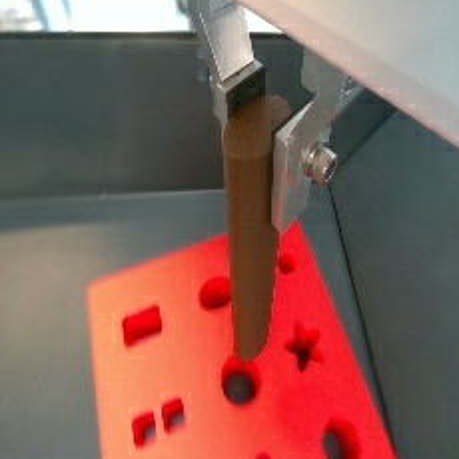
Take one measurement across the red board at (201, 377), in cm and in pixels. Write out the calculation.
True size ≈ 23.5 cm
Edge pixels: (97, 387), (355, 363)
Apparent size = √((355 − 97)² + (387 − 363)²) = 259 px
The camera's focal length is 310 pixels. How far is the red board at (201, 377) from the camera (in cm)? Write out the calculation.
Distance = focal length × true size / apparent size = 310 × 23.5 / 259 = 28.1 cm
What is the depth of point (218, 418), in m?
0.267
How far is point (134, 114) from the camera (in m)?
0.365
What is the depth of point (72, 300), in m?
0.351
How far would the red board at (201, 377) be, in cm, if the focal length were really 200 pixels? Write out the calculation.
Distance = focal length × true size / apparent size = 200 × 23.5 / 259 = 18.1 cm
